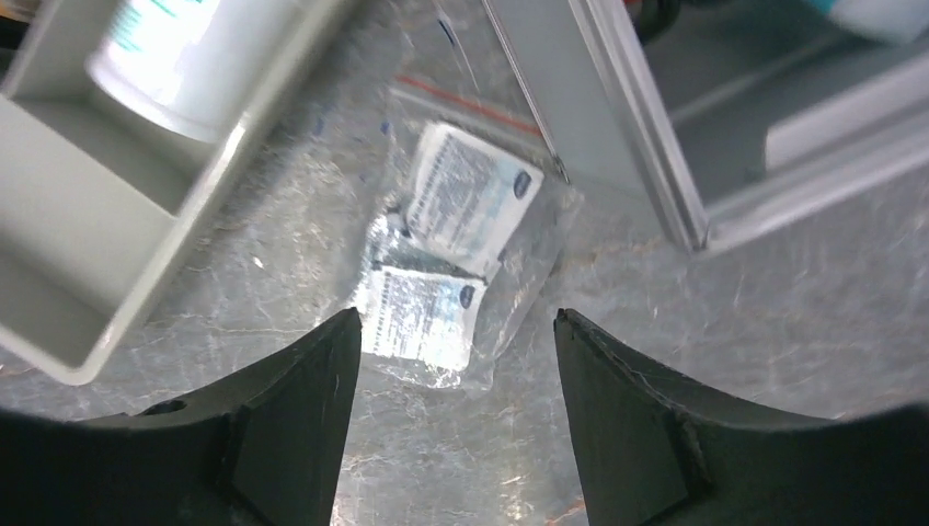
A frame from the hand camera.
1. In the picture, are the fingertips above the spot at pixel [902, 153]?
no
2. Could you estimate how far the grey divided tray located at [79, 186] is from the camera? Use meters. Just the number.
0.200
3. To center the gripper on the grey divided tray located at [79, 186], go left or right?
left
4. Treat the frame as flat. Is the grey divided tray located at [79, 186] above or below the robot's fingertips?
above
